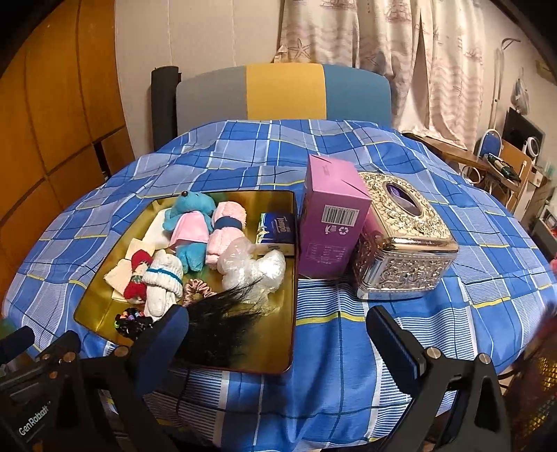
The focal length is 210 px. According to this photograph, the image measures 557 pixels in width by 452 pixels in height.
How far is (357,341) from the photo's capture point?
7.92 inches

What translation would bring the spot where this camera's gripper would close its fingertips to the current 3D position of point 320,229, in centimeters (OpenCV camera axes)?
(4.3, -5.1, 8.6)

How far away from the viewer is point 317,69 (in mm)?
793

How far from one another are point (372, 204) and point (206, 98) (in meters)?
1.045

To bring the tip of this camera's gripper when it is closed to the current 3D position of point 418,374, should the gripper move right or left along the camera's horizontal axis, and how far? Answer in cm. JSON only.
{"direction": "right", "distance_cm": 5.0}

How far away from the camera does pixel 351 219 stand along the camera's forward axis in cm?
20.3

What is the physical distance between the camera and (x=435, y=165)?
0.586 metres

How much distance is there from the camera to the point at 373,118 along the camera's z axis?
35.32 inches

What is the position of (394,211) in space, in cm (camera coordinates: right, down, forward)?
(13.0, -3.4, 21.0)

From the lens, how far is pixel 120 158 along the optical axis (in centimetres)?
103.9

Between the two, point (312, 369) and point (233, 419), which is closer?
point (233, 419)

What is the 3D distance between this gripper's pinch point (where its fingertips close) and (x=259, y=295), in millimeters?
105

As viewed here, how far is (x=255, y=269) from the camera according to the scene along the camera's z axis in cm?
23.2

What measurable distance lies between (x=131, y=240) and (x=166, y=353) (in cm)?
30.1

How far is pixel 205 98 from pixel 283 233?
3.213ft

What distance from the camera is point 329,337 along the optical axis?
0.685 feet

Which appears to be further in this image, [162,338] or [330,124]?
[330,124]

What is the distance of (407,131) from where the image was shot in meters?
1.004

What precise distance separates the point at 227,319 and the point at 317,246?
0.125 meters

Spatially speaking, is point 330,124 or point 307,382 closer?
point 307,382

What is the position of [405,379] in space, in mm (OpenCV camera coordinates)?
(50, 53, 59)

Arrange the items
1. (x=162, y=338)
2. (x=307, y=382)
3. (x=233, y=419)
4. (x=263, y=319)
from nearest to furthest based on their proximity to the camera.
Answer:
(x=162, y=338) → (x=233, y=419) → (x=307, y=382) → (x=263, y=319)

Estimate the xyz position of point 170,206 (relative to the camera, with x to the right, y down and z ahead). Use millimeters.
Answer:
(-209, -72, 380)

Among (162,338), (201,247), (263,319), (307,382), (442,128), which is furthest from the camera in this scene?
(442,128)

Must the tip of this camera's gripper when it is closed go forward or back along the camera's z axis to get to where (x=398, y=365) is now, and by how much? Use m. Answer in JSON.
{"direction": "back", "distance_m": 0.063}

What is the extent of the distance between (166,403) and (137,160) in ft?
2.778

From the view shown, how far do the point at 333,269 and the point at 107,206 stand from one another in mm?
621
